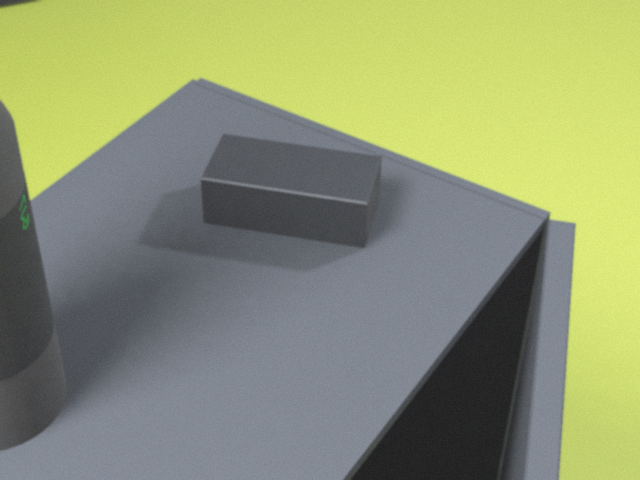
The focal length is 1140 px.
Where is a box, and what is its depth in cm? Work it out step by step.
Position in the image: (292, 190)
Endpoints: (202, 175), (377, 203)
Size in the image = sqrt((377 - 202)^2 + (203 - 175)^2) = 177 px
Actual size ≈ 8.8 cm
Depth = focal length * actual size / size in the image = 1140 * 8.8 / 177 = 56.7 cm
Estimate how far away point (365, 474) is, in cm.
79.6
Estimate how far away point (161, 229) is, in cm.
57.8
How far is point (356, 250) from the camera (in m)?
0.568
